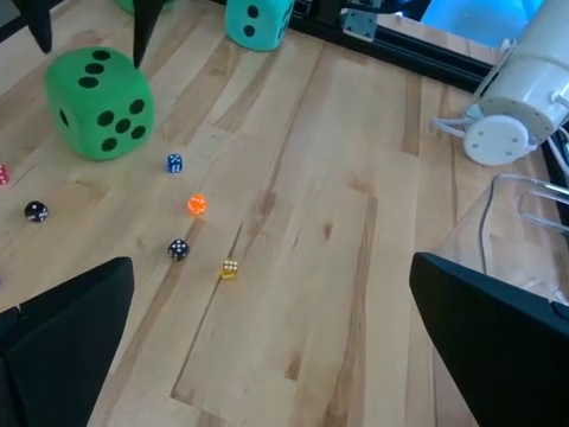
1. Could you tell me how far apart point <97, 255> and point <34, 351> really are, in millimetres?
282 mm.
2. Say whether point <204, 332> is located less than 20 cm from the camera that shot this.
No.
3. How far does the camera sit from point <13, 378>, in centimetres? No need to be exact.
6 cm.
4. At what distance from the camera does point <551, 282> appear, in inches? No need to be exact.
17 in.
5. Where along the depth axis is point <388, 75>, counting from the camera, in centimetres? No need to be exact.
61 cm.
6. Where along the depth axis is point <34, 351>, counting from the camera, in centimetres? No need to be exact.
6 cm.
